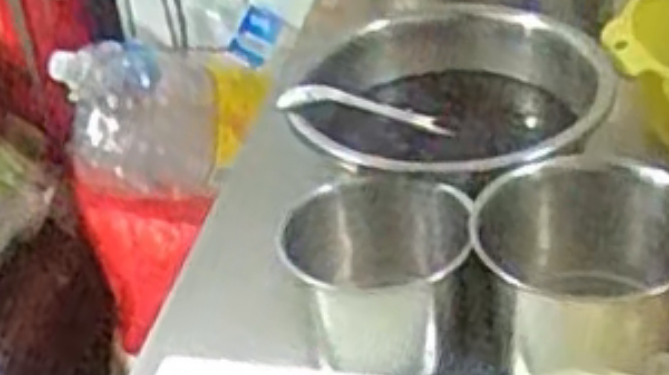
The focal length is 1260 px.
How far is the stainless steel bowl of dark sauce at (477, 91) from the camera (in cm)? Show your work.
Endpoints: (307, 65), (607, 118)
Actual size ≈ 24.8 cm
Size in the image = √((607 − 307)² + (118 − 65)²) = 305 px
Distance = focal length × actual size ÷ size in the image = 1260 × 24.8 ÷ 305 = 102.5 cm
